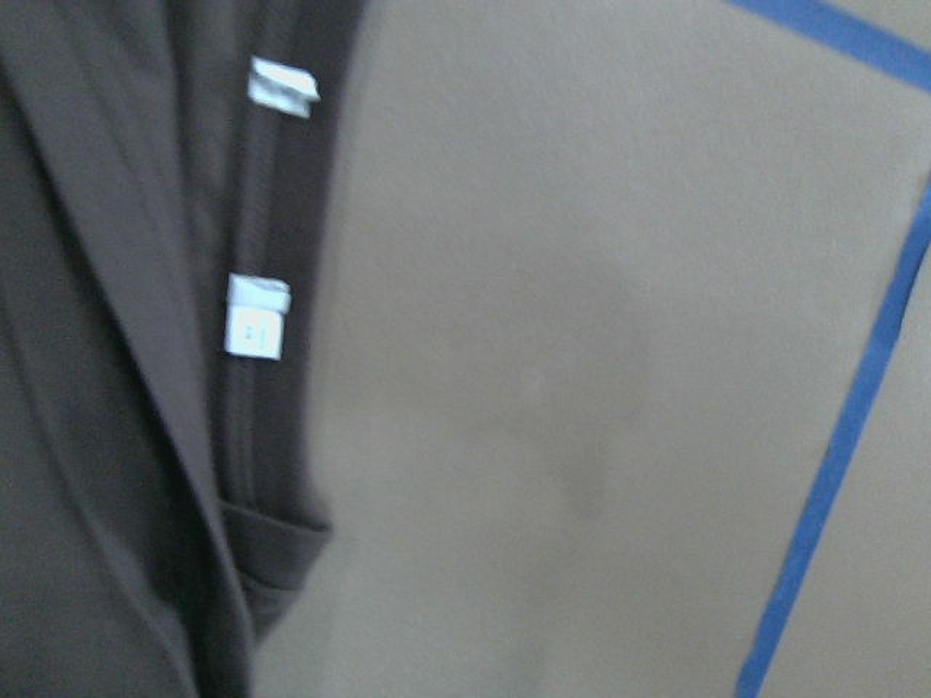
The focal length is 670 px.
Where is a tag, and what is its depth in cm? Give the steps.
Location: (282, 87)
Edges: (249, 79), (319, 98)
Span in the image = sqrt((319 - 249)^2 + (98 - 79)^2) = 73 px
Real span: about 1.6 cm
Distance = focal length * real span / span in the image = 670 * 1.6 / 73 = 14.7 cm
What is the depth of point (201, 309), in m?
0.165
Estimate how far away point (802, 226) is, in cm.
19.4
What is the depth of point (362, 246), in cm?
17.2
